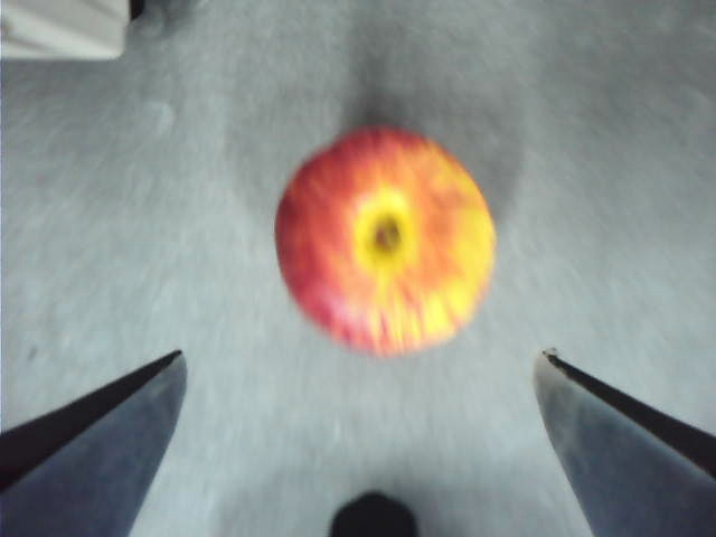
<question>lateral offset of the oven @ <62, 27> from the gripper fingers? Measure in centimetres. A rough figure will do.</question>
<answer>10 left</answer>
<question>In the direction the gripper is pointing, how far off is the oven @ <62, 27>? Measure in centimetres. A rough figure will do. Just the number.</question>
<answer>7</answer>
<question>Does the extended centerline of the gripper come within 1 centimetre of the apple @ <386, 237>?</question>
<answer>Nope</answer>
<question>Checking: how far is the apple @ <386, 237> from my camera right now? Measure in centimetres. A rough figure will do. Just the number.</question>
<answer>15</answer>
